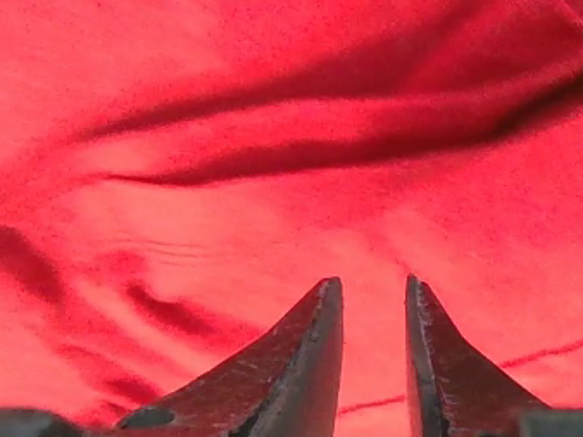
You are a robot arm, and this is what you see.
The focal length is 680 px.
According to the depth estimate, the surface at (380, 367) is 234 mm from the camera.
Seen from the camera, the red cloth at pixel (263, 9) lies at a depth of 161 mm.
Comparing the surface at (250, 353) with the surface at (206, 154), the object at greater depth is the surface at (206, 154).
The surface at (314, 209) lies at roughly 180 mm from the camera.
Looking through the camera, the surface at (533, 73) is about 157 mm away.
